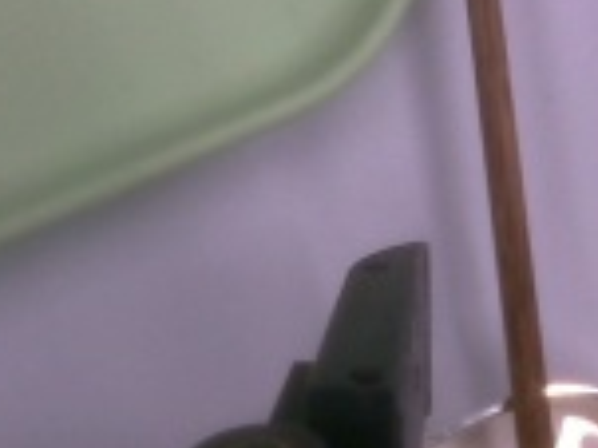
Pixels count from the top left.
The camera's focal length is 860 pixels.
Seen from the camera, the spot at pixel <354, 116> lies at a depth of 14.5 cm.
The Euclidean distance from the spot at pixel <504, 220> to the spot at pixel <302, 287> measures 3.6 cm.
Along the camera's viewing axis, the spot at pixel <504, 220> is 14.4 cm out.
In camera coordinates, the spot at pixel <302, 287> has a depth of 14.7 cm.
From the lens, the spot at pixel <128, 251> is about 14.5 cm away.
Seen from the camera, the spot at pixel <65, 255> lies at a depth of 14.4 cm.
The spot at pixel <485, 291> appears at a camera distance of 14.7 cm.
